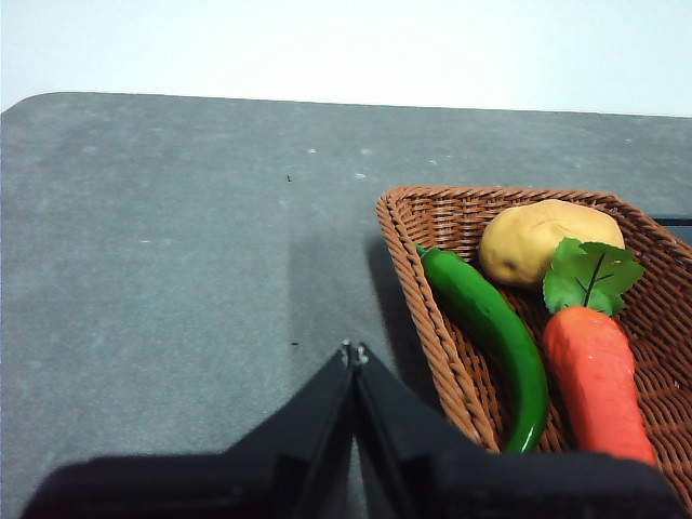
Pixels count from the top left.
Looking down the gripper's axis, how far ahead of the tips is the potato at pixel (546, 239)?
18.2 cm from the fingertips.
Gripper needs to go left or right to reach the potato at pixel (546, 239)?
Should be right.
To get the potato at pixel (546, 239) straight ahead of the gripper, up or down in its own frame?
Move the gripper down.
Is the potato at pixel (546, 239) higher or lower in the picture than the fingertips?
The potato at pixel (546, 239) is higher in the picture.
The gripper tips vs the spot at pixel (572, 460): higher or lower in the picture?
The gripper tips are higher in the picture.
